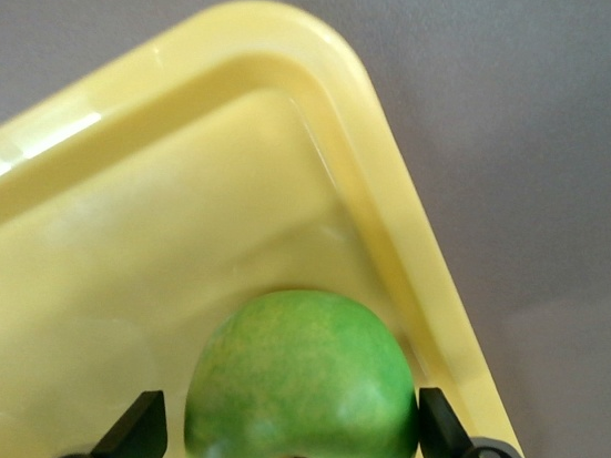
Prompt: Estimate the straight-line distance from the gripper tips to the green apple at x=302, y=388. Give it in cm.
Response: ~3.8 cm.

